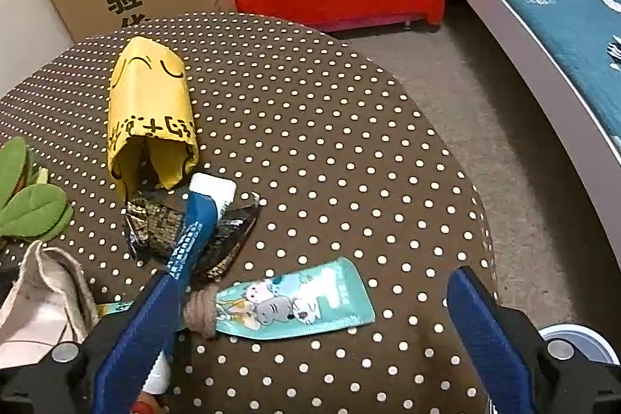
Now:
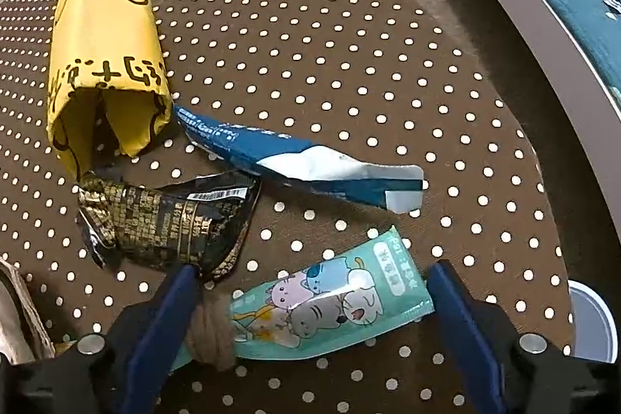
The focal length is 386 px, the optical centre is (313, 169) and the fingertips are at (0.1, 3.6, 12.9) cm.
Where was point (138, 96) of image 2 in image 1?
[174, 144]
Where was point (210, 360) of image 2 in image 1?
[198, 329]
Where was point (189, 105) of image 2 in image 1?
[212, 155]
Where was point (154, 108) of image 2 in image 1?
[185, 154]
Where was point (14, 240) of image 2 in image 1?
[71, 245]
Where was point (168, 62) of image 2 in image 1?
[197, 121]
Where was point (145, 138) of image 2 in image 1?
[178, 175]
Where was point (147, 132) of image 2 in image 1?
[180, 171]
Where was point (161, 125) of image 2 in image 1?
[190, 166]
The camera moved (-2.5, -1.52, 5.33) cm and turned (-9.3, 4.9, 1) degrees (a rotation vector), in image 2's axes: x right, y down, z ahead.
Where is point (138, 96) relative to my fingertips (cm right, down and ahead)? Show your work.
Match in image 1: (174, 144)
Lens distortion: too large to triangulate
Depth by eye ≈ 14.1 cm
Right of the camera ≈ -7.0 cm
Down from the camera ≈ -2.9 cm
From the fingertips = (right, down, depth) − fingertips = (-7.0, -2.9, 14.1) − (0.1, 3.6, 12.9) = (-7.1, -6.5, 1.2) cm
Between the fingers? no
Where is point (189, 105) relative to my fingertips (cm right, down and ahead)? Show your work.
Match in image 1: (212, 155)
Lens distortion: too large to triangulate
Depth by eye ≈ 16.4 cm
Right of the camera ≈ -5.5 cm
Down from the camera ≈ -2.8 cm
From the fingertips = (right, down, depth) − fingertips = (-5.5, -2.8, 16.4) − (0.1, 3.6, 12.9) = (-5.6, -6.4, 3.5) cm
Between the fingers? no
